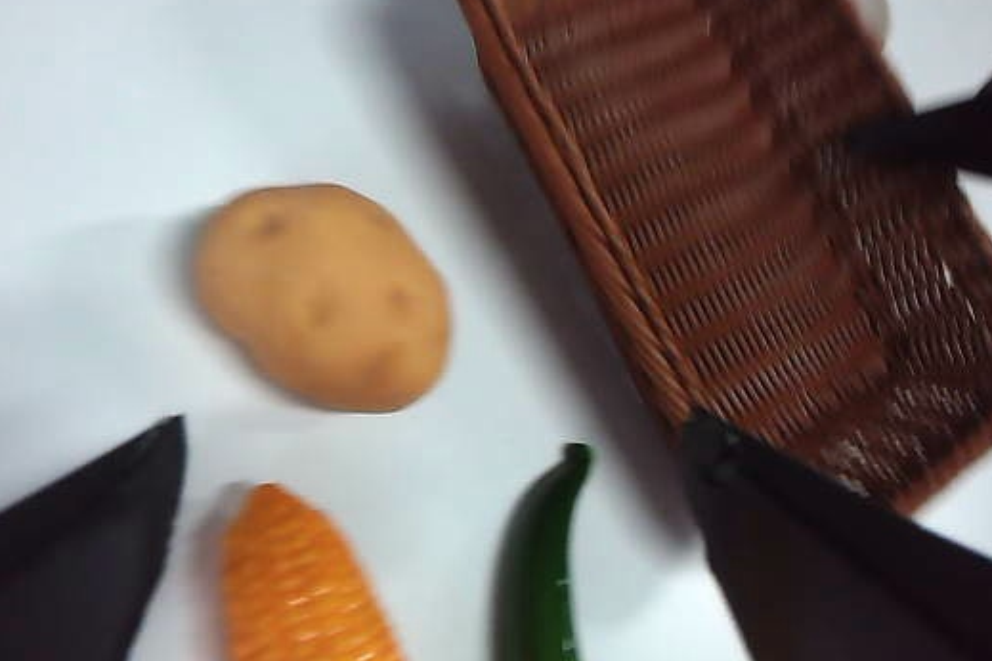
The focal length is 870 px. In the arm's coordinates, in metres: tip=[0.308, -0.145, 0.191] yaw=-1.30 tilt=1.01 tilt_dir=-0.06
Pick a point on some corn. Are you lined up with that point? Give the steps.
Corn: at (312, 619)
Spot straight below the gripper: (173, 634)
Error right in the image ~ 0.024 m
Error up in the image ~ -0.004 m
Image right, in the arm's axes = (cos(yaw), sin(yaw)) = (cos(-1.30), sin(-1.30)) = (0.267, -0.964)
Image up, in the arm's axes = (-sin(yaw), cos(yaw)) = (0.964, 0.267)
Move = error right * image right + error up * image up = 0.024 * (0.267, -0.964) + (-0.004) * (0.964, 0.267) = (0.003, -0.024) m
New position = tip + move = (0.308, -0.145) + (0.003, -0.024) = (0.311, -0.169) m
Length of the move = sqrt(0.003**2 + (-0.024)**2) = 0.024 m
Lined up (within 0.02 m)? 0.024 >= 0.02, so no
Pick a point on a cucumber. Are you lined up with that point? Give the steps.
Cucumber: at (541, 612)
Spot straight below the gripper: (173, 634)
Error right in the image ~ 0.110 m
Error up in the image ~ 0.010 m
Image right, in the arm's axes = (cos(yaw), sin(yaw)) = (cos(-1.30), sin(-1.30)) = (0.267, -0.964)
Image up, in the arm's axes = (-sin(yaw), cos(yaw)) = (0.964, 0.267)
Move = error right * image right + error up * image up = 0.110 * (0.267, -0.964) + 0.010 * (0.964, 0.267) = (0.039, -0.103) m
New position = tip + move = (0.308, -0.145) + (0.039, -0.103) = (0.347, -0.248) m
Length of the move = sqrt(0.039**2 + (-0.103)**2) = 0.110 m
Lined up (within 0.02 m)? 0.110 >= 0.02, so no
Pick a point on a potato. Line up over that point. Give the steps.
Potato: at (323, 297)
Spot straight below the gripper: (173, 634)
Error right in the image ~ 0.016 m
Error up in the image ~ 0.086 m
Image right, in the arm's axes = (cos(yaw), sin(yaw)) = (cos(-1.30), sin(-1.30)) = (0.267, -0.964)
Image up, in the arm's axes = (-sin(yaw), cos(yaw)) = (0.964, 0.267)
Move = error right * image right + error up * image up = 0.016 * (0.267, -0.964) + 0.086 * (0.964, 0.267) = (0.087, 0.008) m
New position = tip + move = (0.308, -0.145) + (0.087, 0.008) = (0.395, -0.137) m
Length of the move = sqrt(0.087**2 + 0.008**2) = 0.087 m
Lined up before moving (within 0.02 m)? 0.087 >= 0.02, so no
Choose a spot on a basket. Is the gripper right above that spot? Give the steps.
Basket: at (748, 172)
Spot straight below the gripper: (173, 634)
Error right in the image ~ 0.225 m
Error up in the image ~ 0.216 m
Image right, in the arm's axes = (cos(yaw), sin(yaw)) = (cos(-1.30), sin(-1.30)) = (0.267, -0.964)
Image up, in the arm's axes = (-sin(yaw), cos(yaw)) = (0.964, 0.267)
Move = error right * image right + error up * image up = 0.225 * (0.267, -0.964) + 0.216 * (0.964, 0.267) = (0.268, -0.159) m
New position = tip + move = (0.308, -0.145) + (0.268, -0.159) = (0.576, -0.304) m
Length of the move = sqrt(0.268**2 + (-0.159)**2) = 0.312 m
Lined up (within 0.02 m)? 0.312 >= 0.02, so no
